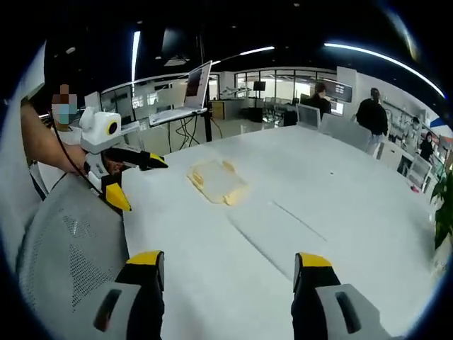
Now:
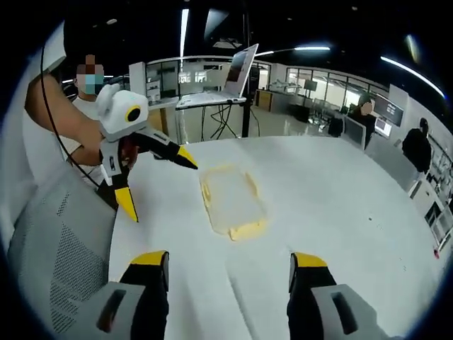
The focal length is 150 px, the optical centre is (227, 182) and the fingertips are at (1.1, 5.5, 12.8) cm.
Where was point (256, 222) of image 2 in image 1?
[241, 188]
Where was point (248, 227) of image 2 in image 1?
[236, 192]
